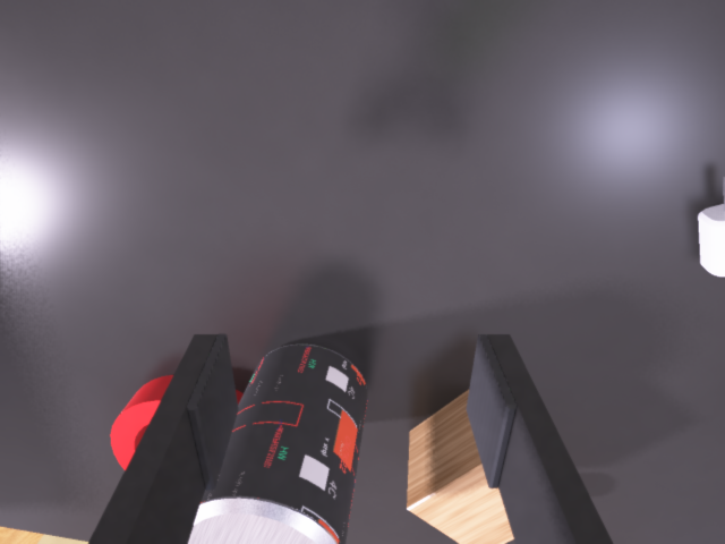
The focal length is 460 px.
[INFO] sensor-to-can located at (x=289, y=453) distance: 210mm
[INFO] depth of the cube located at (x=453, y=479): 243mm
[INFO] the spot at (x=705, y=292) camera range: 235mm
